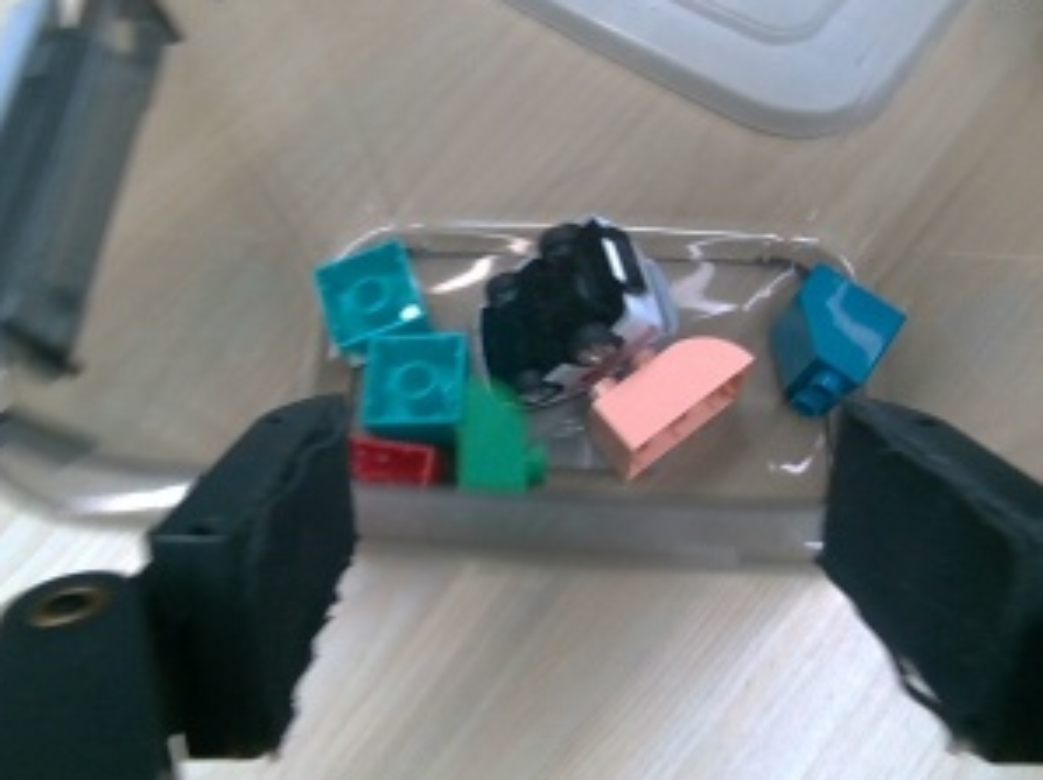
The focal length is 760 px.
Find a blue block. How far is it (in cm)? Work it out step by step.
Position in the image: (838, 330)
Edges: (788, 400), (864, 287)
Size in pixels = √((864 − 788)² + (400 − 287)²) = 136 px
Real size ≈ 4.2 cm
Distance from the camera = focal length × real size ÷ size in pixels = 760 × 4.2 ÷ 136 = 23.5 cm
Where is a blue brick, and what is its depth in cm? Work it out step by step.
Position in the image: (372, 302)
Edges: (328, 319), (416, 285)
Size in pixels = √((416 − 328)² + (319 − 285)²) = 94 px
Real size ≈ 3.2 cm
Distance from the camera = focal length × real size ÷ size in pixels = 760 × 3.2 ÷ 94 = 25.9 cm
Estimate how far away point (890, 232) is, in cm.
28.4
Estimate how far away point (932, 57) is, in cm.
31.1
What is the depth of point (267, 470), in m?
0.081
